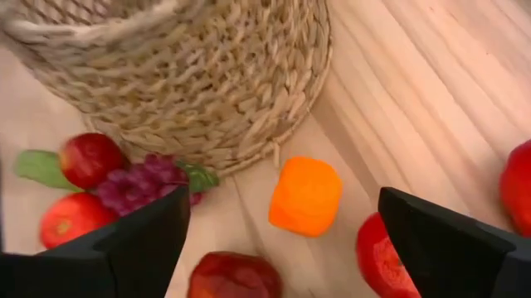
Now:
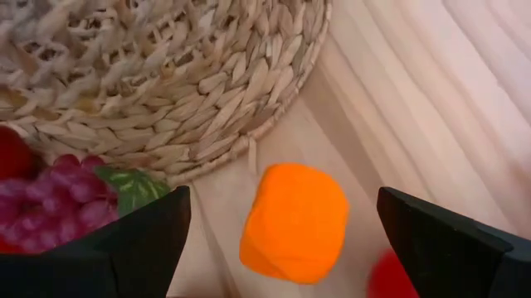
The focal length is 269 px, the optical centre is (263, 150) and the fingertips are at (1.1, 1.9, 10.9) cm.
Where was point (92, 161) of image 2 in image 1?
[168, 158]
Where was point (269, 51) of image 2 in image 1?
[288, 82]
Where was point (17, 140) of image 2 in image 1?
[114, 144]
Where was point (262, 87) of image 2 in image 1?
[283, 107]
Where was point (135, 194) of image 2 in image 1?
[199, 179]
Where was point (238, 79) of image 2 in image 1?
[266, 102]
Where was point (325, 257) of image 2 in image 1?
[325, 216]
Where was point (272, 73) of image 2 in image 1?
[290, 97]
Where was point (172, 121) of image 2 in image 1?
[219, 131]
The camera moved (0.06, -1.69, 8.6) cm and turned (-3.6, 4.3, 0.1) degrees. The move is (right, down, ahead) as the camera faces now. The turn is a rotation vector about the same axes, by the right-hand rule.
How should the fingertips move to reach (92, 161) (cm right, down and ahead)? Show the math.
In image 1: (168, 158)
Lens distortion: small
Corrected for the turn = (168, 158) rotated by (3.6, -4.3, -0.1) degrees = (145, 141)
Parallax in x = 145 - 92 = 53 px
Pixels from centre = 145 - 263 = -118 px
Depth = (focal length × move right - pixels from centre × move ahead) / parallax = (269 × 0.06 - (-118) × 8.6) / 53 = (16.14 - (-1014.8)) / 53 = 1030.94 / 53 = 19.5 cm
Right of the camera = (x - centre x) × depth / focal length = (92 - 263) × 19.5 / 269 = -12.4 cm
Down from the camera = (y - centre y) × depth / focal length = (161 - 150) × 19.5 / 269 = 0.8 cm
From the fingertips = (right, down, depth) - fingertips = (-12.4, 0.8, 19.5) - (1.1, 1.9, 10.9) = (-13.5, -1.1, 8.6) cm
Would closing now pinch that exact spot? no
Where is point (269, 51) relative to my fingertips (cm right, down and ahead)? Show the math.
In image 1: (288, 82)
Lens distortion: small
Corrected for the turn = (288, 82) rotated by (3.6, -4.3, -0.1) degrees = (268, 64)
Parallax in y = 64 - 51 = 13 px
Pixels from centre = 64 - 150 = -86 px
Depth = (focal length × move down - pixels from centre × move ahead) / parallax = (269 × (-1.69) - (-86) × 8.6) / 13 = (-454.61 - (-739.6)) / 13 = 284.99 / 13 = 21.9 cm
Right of the camera = (x - centre x) × depth / focal length = (269 - 263) × 21.9 / 269 = 0.5 cm
Down from the camera = (y - centre y) × depth / focal length = (51 - 150) × 21.9 / 269 = -8.1 cm
From the fingertips = (right, down, depth) - fingertips = (0.5, -8.1, 21.9) - (1.1, 1.9, 10.9) = (-0.6, -10.0, 11.0) cm
Would closing now pinch that exact spot? no
